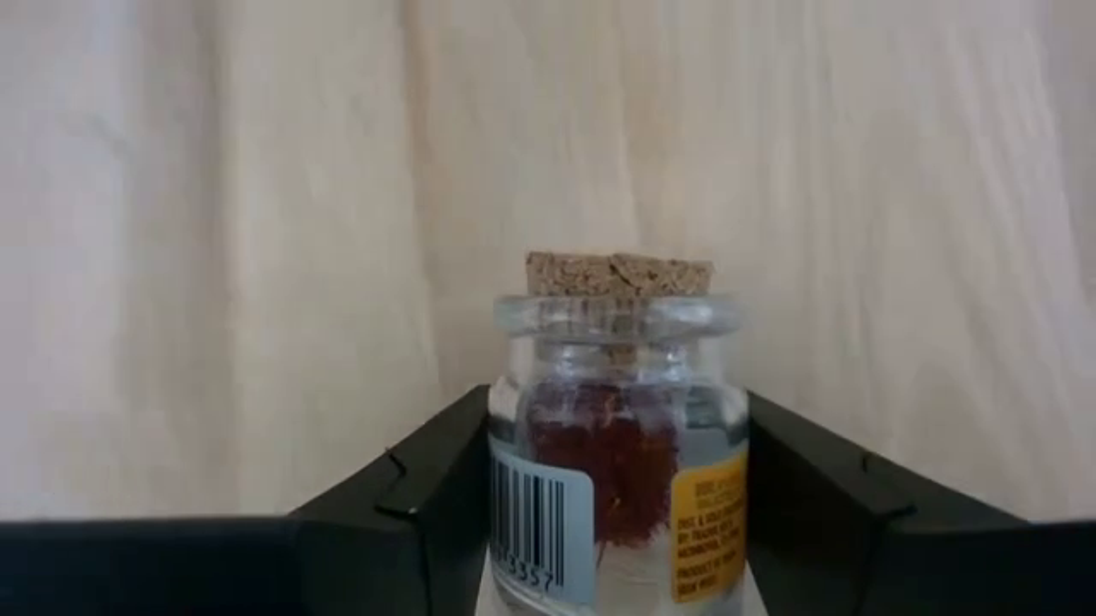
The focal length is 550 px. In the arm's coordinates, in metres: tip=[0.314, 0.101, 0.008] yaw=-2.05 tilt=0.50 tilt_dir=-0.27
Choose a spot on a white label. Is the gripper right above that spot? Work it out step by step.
White label: pixel (542, 495)
Where the gripper would land: (604, 405)
Error right in the picture: about -0.008 m
Error up in the picture: about -0.011 m
Picture right, in the arm's axes = (cos(yaw), sin(yaw)) = (cos(-2.05), sin(-2.05)) = (-0.461, -0.887)
Picture up, in the arm's axes = (-sin(yaw), cos(yaw)) = (0.887, -0.461)
Move = error right * picture right + error up * picture up = -0.008 * (-0.461, -0.887) + (-0.011) * (0.887, -0.461) = (-0.006, 0.012) m
Target = tip + move = (0.314, 0.101) + (-0.006, 0.012) = (0.308, 0.113) m
Distance to move = sqrt((-0.006)^2 + 0.012^2) = 0.013 m
Lined up (within 0.02 m)? 0.013 < 0.02, so yes
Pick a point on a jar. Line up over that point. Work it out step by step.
Jar: pixel (619, 437)
Where the gripper would land: (604, 405)
Error right in the picture: about 0.003 m
Error up in the picture: about -0.003 m
Picture right, in the arm's axes = (cos(yaw), sin(yaw)) = (cos(-2.05), sin(-2.05)) = (-0.461, -0.887)
Picture up, in the arm's axes = (-sin(yaw), cos(yaw)) = (0.887, -0.461)
Move = error right * picture right + error up * picture up = 0.003 * (-0.461, -0.887) + (-0.003) * (0.887, -0.461) = (-0.004, -0.001) m
Target = tip + move = (0.314, 0.101) + (-0.004, -0.001) = (0.310, 0.100) m
Distance to move = sqrt((-0.004)^2 + (-0.001)^2) = 0.004 m
Lined up before moving (within 0.02 m)? 0.004 < 0.02, so yes
